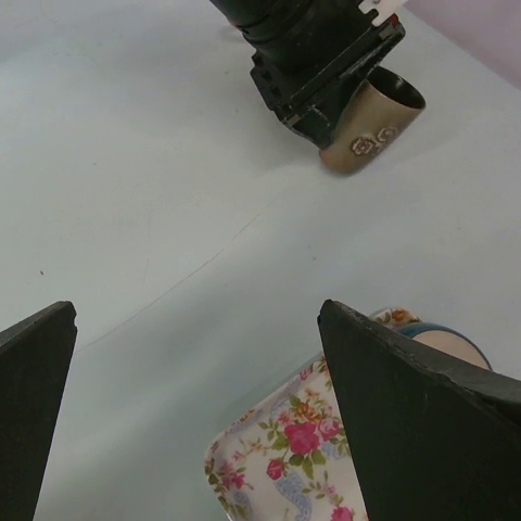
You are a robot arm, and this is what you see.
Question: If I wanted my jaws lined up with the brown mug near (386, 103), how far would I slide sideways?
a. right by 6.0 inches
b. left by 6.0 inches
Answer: a

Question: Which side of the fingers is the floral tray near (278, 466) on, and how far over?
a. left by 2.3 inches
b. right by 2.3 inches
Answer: b

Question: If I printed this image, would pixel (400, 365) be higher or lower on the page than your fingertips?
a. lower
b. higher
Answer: a

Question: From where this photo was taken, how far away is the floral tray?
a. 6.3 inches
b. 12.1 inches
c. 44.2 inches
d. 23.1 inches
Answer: b

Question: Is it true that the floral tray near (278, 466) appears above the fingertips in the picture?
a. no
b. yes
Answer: a

